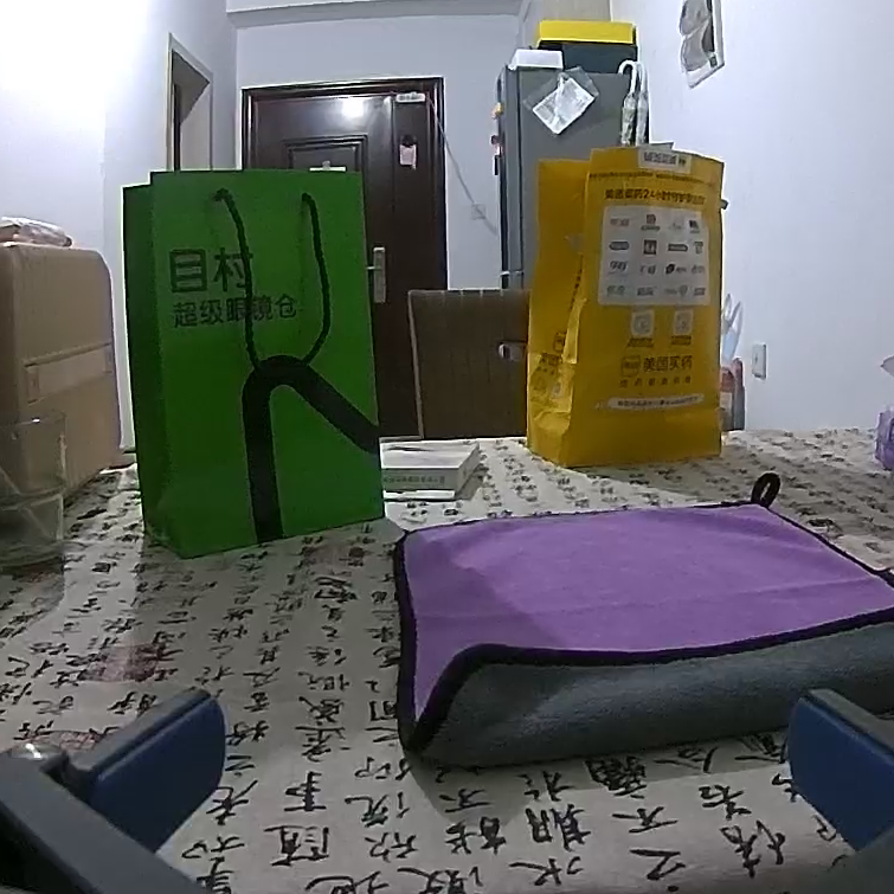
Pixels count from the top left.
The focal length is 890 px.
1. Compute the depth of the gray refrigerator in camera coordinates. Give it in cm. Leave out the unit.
331.4
